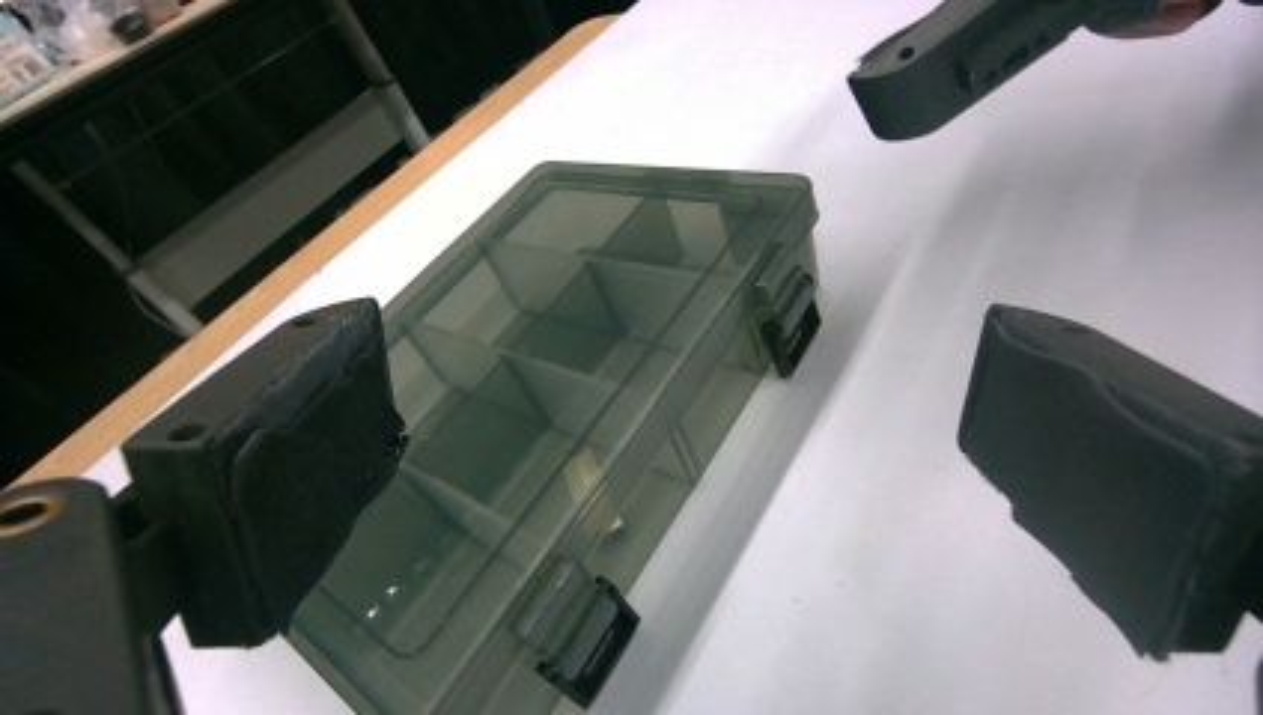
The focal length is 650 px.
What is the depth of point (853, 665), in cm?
15.5
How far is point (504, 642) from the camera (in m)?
0.143
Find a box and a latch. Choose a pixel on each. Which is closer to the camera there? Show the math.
Box: at (594, 326), depth ≈ 24.3 cm
Latch: at (576, 621), depth ≈ 15.3 cm
Depths: 15.3 < 24.3
Closer: latch
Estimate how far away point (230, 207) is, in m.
1.522
